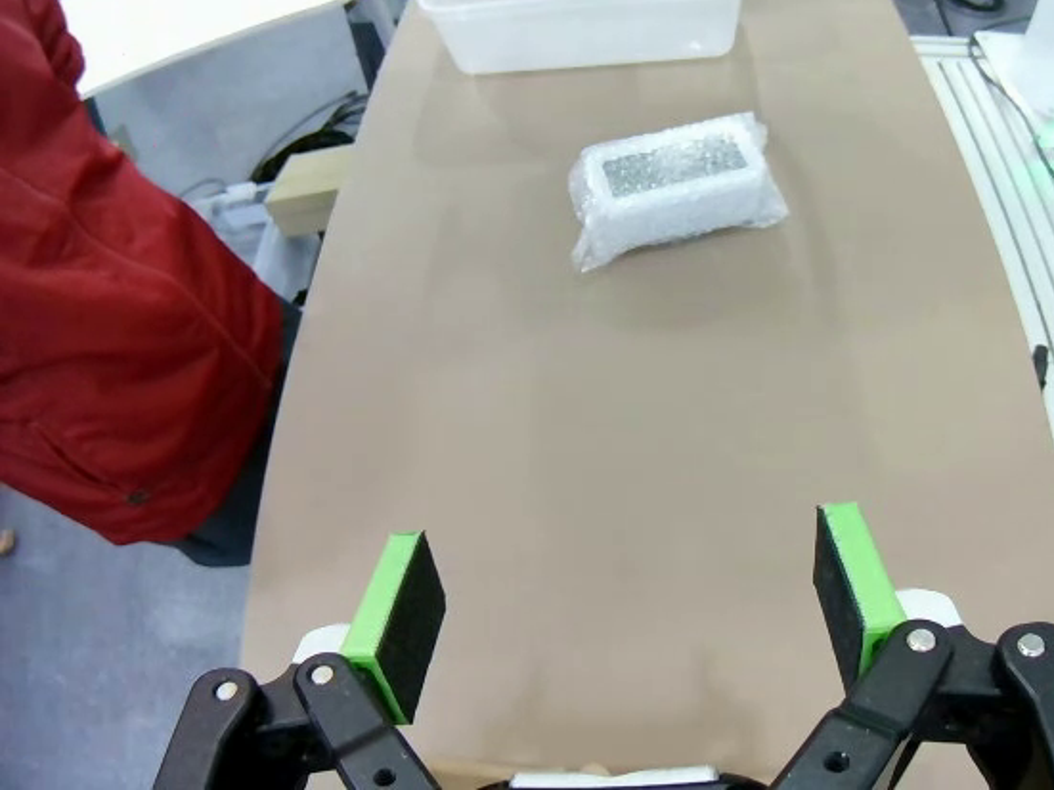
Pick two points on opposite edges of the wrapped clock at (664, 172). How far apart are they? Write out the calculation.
Actual size ≈ 9.0 cm
Endpoints: (654, 133), (681, 239)
Size in the image = √((681 - 654)² + (239 - 133)²) = 109 px
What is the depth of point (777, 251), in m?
0.545
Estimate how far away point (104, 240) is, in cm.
49.7
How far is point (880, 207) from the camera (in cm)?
55.7
